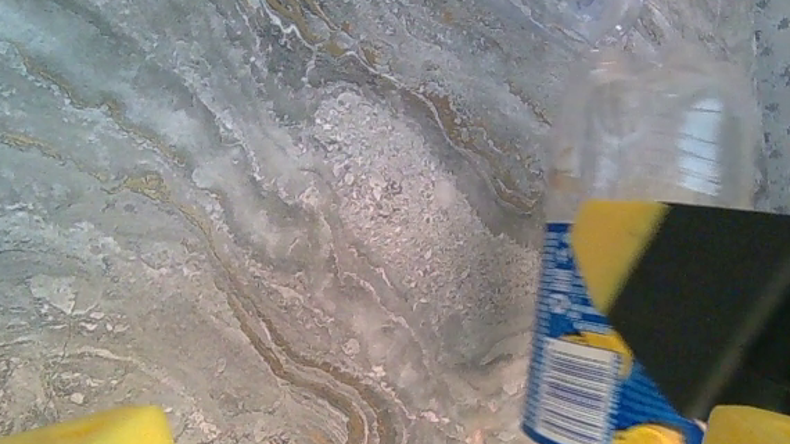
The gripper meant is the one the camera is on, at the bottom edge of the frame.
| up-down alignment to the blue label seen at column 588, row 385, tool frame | down by 1.8 in |
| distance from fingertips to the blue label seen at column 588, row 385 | 3.8 in |
